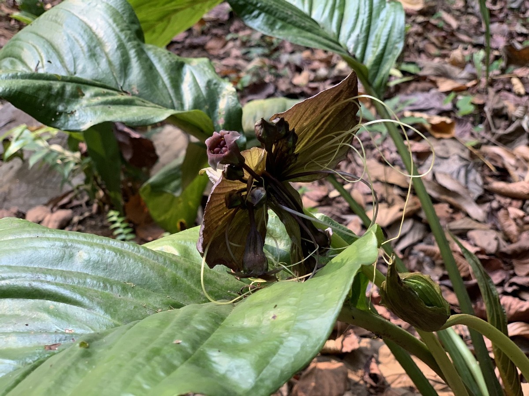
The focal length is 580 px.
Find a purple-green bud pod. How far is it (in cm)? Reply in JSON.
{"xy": [415, 299], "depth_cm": 42.4}
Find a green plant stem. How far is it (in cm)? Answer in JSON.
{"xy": [389, 333], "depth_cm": 50.2}
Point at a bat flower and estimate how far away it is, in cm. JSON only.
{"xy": [271, 179], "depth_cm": 47.3}
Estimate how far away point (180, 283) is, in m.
0.490
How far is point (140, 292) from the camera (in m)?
0.463
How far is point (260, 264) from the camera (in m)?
0.463
